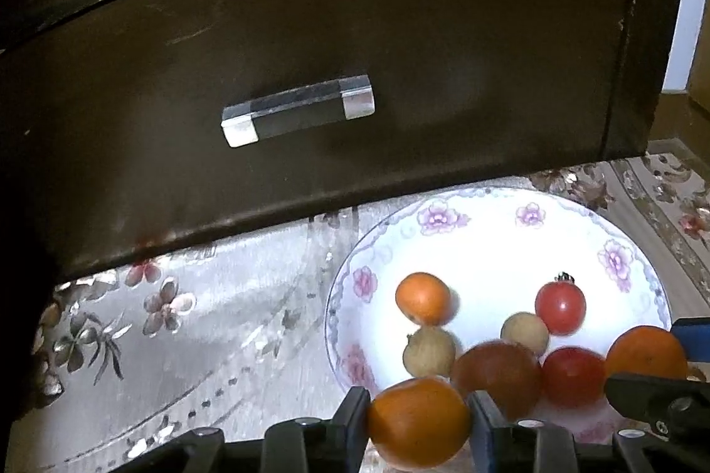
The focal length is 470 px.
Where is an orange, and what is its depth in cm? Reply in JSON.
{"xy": [418, 420], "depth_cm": 13.0}
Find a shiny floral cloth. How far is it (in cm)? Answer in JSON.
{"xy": [146, 352], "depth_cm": 26.5}
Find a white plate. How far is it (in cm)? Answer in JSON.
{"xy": [495, 244], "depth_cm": 29.0}
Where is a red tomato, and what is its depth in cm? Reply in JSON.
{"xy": [571, 372], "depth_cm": 20.9}
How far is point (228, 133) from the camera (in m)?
0.244
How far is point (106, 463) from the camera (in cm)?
21.5
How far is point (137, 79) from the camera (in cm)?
21.4
